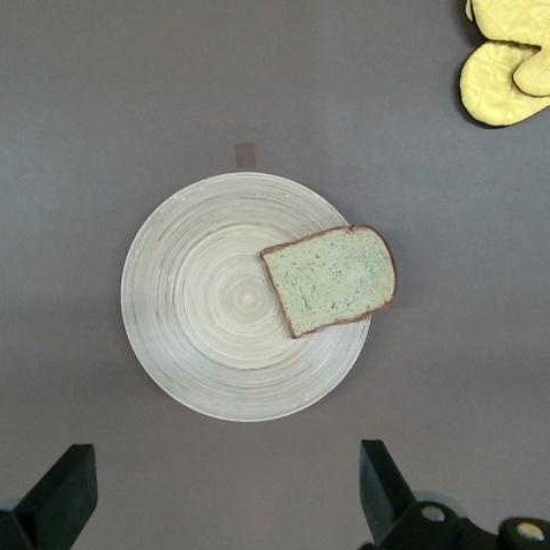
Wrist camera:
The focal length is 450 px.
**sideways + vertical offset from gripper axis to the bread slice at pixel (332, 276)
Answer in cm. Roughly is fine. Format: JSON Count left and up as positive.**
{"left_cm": -10, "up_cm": 4}

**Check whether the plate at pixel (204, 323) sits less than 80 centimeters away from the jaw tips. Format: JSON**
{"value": true}

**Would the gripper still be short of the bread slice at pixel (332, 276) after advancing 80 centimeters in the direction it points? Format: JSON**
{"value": false}

